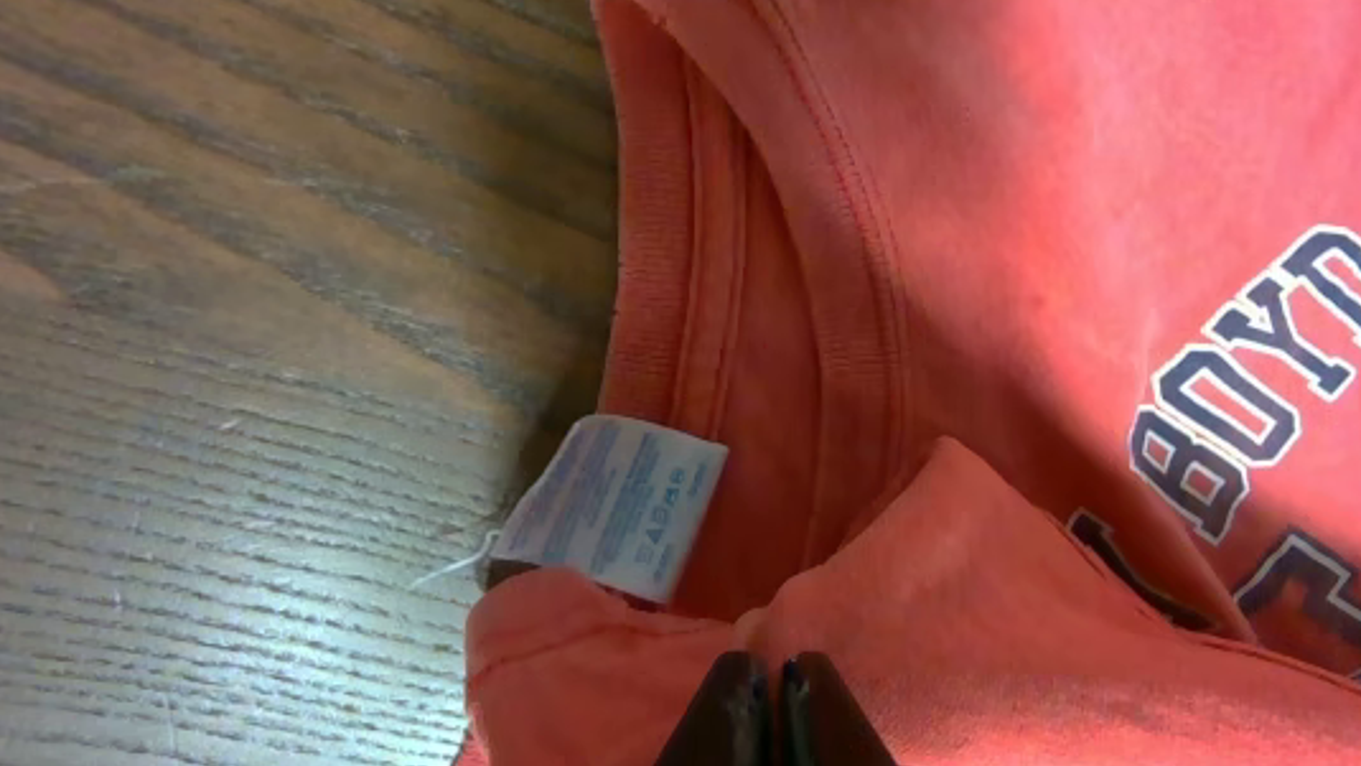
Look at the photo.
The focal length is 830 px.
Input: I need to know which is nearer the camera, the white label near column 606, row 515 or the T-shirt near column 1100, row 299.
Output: white label
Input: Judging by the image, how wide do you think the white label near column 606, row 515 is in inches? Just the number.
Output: 1.2
